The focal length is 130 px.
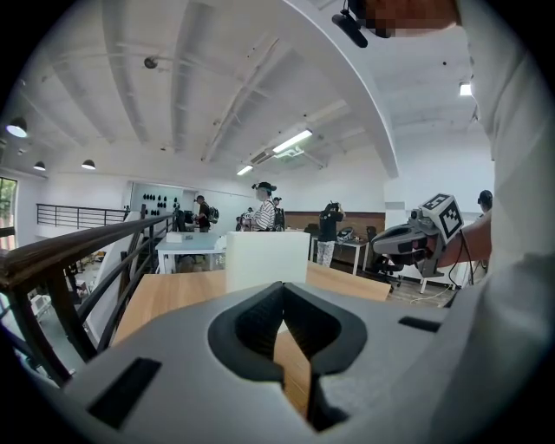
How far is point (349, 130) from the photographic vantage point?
249.0 cm

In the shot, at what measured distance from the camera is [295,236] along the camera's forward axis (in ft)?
1.215

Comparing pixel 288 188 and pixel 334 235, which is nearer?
pixel 334 235

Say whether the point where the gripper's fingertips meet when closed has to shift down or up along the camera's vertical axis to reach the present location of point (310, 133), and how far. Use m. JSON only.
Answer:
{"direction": "up", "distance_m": 1.772}

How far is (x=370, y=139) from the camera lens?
49.48 inches

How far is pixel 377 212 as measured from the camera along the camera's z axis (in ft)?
8.747

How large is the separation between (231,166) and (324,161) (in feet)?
13.871

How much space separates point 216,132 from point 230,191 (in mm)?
3093

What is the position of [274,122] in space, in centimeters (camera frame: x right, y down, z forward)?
(-12.8, -236.3, 279.1)

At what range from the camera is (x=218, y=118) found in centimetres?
272.5

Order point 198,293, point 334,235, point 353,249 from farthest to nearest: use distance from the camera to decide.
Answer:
point 353,249 > point 334,235 > point 198,293

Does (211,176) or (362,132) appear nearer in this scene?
(362,132)

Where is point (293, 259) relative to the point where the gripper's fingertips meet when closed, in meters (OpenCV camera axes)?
(0.032, 0.066, 0.259)

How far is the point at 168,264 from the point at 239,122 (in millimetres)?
3463

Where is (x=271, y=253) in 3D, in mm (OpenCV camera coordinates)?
(-20, 88, 323)

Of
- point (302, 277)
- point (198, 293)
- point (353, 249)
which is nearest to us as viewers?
point (302, 277)

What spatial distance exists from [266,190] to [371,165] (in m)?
2.823

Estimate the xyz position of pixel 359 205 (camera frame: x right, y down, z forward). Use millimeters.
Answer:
(2027, -347, 3019)

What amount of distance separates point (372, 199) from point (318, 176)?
181.6cm

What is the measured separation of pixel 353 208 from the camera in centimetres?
314.2

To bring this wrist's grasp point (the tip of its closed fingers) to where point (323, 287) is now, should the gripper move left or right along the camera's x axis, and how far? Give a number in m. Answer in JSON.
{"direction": "right", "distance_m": 0.240}

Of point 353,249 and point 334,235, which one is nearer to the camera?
point 334,235

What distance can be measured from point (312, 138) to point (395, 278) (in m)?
3.738

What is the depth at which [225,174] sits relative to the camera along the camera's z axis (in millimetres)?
5649

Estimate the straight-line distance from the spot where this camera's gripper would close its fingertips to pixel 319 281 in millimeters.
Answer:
753

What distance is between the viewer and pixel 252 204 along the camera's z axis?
20.994ft

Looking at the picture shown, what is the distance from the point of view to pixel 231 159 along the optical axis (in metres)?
5.018
